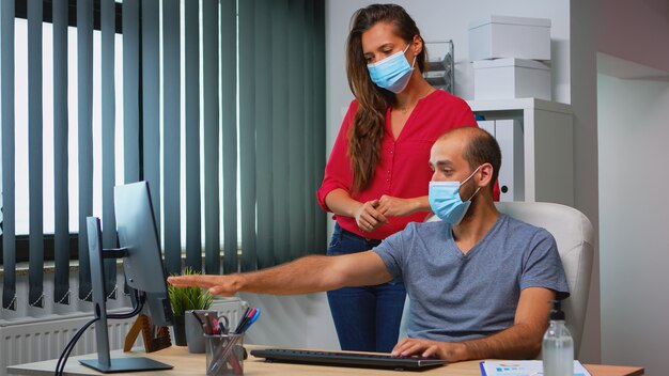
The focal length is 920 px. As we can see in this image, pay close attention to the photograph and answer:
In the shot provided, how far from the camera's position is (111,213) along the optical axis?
143 inches

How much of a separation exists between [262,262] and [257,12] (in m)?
1.17

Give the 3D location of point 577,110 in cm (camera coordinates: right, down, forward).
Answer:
(107, -34, 404)

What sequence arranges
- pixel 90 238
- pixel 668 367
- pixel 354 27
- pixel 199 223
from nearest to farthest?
1. pixel 90 238
2. pixel 354 27
3. pixel 199 223
4. pixel 668 367

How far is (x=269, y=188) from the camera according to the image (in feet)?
14.2

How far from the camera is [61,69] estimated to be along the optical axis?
3500 millimetres

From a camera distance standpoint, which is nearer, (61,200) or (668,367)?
(61,200)

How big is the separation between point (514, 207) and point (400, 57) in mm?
565

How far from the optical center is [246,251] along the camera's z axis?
13.8 ft

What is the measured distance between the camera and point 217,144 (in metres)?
4.08

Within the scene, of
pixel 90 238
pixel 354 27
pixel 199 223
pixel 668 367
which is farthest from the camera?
pixel 668 367

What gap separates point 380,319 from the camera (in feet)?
7.98

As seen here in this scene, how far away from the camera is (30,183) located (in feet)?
11.2

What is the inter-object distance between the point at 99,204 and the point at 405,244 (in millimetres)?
1839

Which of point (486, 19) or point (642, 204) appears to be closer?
point (486, 19)

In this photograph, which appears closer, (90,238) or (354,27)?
(90,238)

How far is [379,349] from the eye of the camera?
2436mm

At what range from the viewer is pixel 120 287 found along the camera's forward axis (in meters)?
3.71

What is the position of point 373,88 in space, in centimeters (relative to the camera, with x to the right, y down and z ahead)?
(11, -29, 268)

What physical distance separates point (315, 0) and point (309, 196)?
3.21 ft

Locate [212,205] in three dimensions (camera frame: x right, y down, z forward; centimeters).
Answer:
(-54, 8, 405)

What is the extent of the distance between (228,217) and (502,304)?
7.26ft

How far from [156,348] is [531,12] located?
2.53 metres
